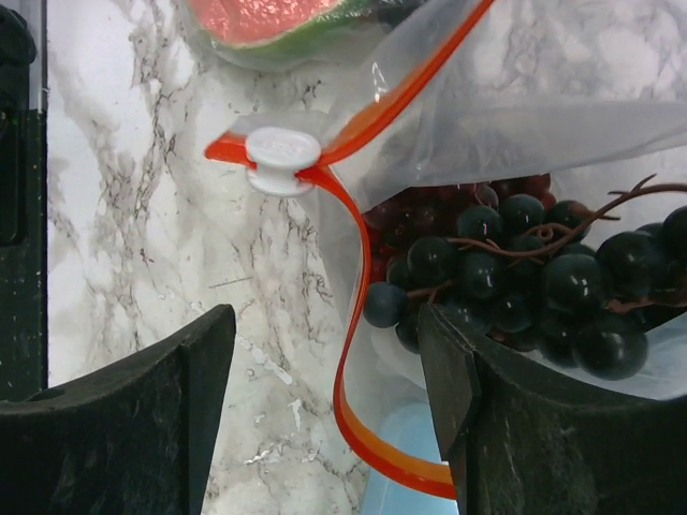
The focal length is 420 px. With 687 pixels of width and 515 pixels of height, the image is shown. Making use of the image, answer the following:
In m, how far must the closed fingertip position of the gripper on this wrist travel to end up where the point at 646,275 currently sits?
0.131

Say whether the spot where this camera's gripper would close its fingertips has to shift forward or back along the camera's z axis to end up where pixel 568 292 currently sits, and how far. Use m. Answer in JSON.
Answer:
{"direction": "forward", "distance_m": 0.029}

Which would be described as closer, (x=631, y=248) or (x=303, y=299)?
(x=631, y=248)

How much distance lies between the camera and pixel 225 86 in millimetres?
330

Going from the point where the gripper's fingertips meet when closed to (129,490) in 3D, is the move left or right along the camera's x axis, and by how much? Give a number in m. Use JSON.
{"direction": "left", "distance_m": 0.031}

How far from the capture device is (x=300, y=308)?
29.7cm

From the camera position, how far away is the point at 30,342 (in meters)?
0.302

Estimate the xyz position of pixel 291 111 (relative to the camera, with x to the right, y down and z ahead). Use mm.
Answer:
(-41, -114, 323)

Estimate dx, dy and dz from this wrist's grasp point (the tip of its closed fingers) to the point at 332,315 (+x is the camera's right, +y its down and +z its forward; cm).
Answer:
(-0.2, 2.1, 14.5)

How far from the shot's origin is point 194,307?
301 mm

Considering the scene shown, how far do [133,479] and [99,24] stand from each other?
39.7cm

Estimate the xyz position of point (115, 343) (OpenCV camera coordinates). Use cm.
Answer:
(-16.4, 6.0, 30.0)

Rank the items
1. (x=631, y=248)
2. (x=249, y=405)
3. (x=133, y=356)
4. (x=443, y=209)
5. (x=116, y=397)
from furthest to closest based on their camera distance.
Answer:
(x=249, y=405) > (x=443, y=209) > (x=631, y=248) > (x=133, y=356) > (x=116, y=397)

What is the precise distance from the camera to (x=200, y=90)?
0.331m

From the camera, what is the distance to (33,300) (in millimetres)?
308

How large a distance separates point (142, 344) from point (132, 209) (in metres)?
0.101

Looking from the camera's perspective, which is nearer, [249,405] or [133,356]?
[133,356]

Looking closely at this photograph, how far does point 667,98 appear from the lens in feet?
1.007

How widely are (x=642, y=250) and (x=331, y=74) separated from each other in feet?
0.812

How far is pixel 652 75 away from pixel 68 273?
0.459 m

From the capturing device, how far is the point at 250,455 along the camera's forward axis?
0.923ft

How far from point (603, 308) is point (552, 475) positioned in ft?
0.463

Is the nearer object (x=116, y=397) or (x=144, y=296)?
(x=116, y=397)

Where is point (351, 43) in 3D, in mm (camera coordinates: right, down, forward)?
(4, -144, 279)

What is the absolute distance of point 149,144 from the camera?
0.325 metres

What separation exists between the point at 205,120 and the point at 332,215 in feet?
0.419

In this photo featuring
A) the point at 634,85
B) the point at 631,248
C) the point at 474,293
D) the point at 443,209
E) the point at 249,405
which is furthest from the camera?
the point at 634,85
